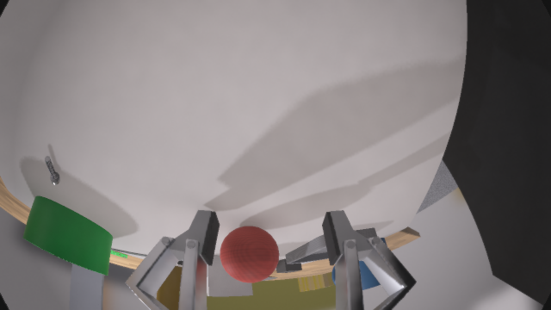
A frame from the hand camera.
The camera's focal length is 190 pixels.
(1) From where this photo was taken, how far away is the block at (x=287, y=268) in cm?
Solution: 27.1 centimeters
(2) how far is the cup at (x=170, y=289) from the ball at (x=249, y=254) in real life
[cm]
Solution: 29.3 centimeters
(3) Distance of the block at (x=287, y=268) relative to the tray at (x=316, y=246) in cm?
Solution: 11.9 centimeters
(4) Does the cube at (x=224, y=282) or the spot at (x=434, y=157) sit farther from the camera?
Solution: the cube at (x=224, y=282)
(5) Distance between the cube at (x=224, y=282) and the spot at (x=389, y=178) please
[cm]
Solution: 21.2 centimeters
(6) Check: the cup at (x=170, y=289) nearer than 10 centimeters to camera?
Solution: no
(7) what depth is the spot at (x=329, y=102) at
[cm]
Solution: 6.0 centimeters
